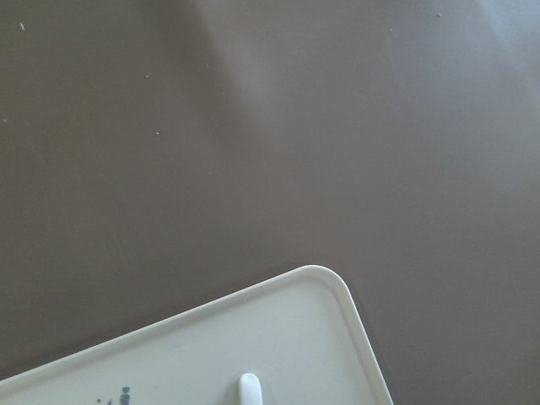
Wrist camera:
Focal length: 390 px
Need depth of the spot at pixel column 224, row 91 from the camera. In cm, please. Around 37.7 cm
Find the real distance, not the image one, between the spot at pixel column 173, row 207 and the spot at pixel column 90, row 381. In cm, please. Around 14.7 cm
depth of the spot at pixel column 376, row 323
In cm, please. Around 35.0 cm
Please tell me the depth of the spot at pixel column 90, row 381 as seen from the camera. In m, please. Around 0.291 m
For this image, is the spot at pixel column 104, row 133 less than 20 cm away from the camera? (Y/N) N
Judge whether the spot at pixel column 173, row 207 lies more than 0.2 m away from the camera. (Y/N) Y
